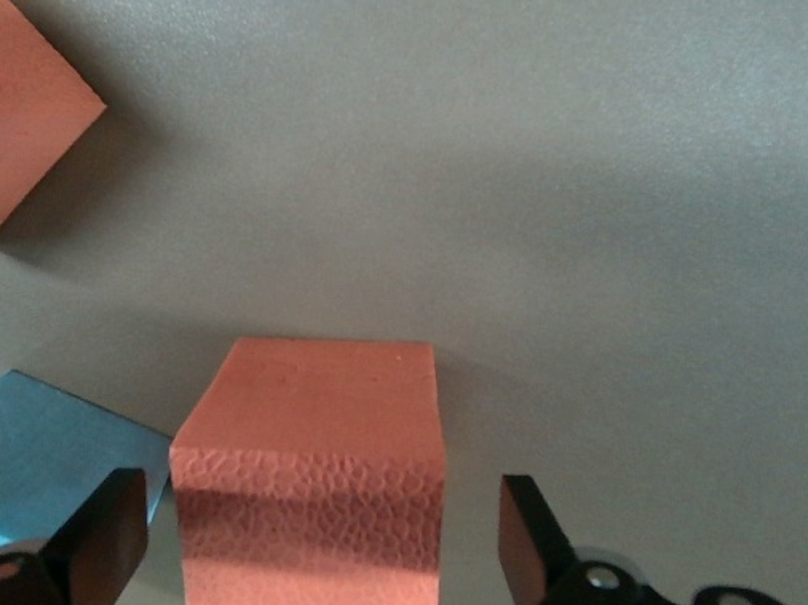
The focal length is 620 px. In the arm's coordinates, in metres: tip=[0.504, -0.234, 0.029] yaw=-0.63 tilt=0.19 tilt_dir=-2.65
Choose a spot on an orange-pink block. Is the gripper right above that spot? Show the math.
Orange-pink block: pixel (310, 465)
Spot straight below the gripper: (323, 507)
Error right in the image: about 0.002 m
Error up in the image: about 0.028 m
Image right, in the arm's axes = (cos(yaw), sin(yaw)) = (cos(-0.63), sin(-0.63)) = (0.808, -0.589)
Image up, in the arm's axes = (-sin(yaw), cos(yaw)) = (0.589, 0.808)
Move = error right * image right + error up * image up = 0.002 * (0.808, -0.589) + 0.028 * (0.589, 0.808) = (0.018, 0.021) m
Goal = tip + move = (0.504, -0.234) + (0.018, 0.021) = (0.522, -0.213) m
Length of the move = sqrt(0.018^2 + 0.021^2) = 0.028 m
Lined up (within 0.02 m)? 0.028 >= 0.02, so no
